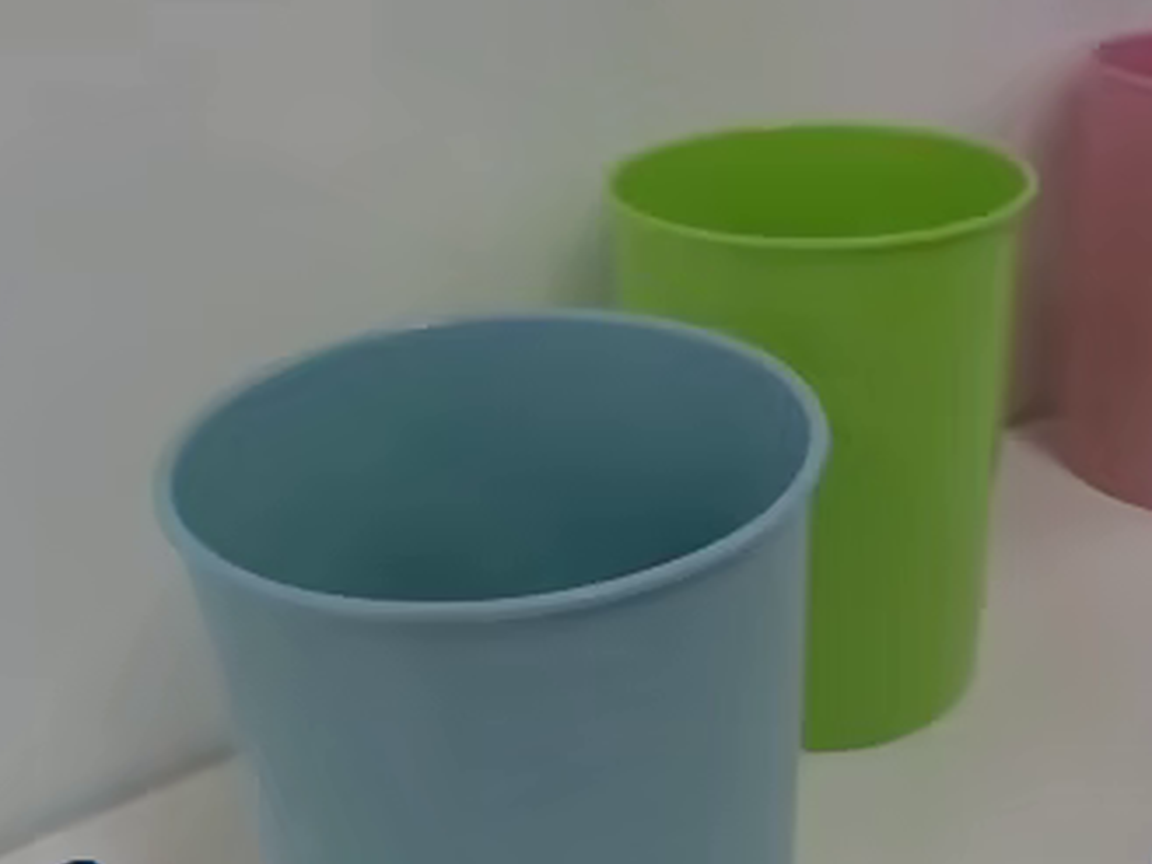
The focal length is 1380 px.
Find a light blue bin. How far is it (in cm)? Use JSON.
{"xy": [505, 781], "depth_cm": 29.9}
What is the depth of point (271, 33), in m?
0.484
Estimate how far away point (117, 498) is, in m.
0.519
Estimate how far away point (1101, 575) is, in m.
0.680
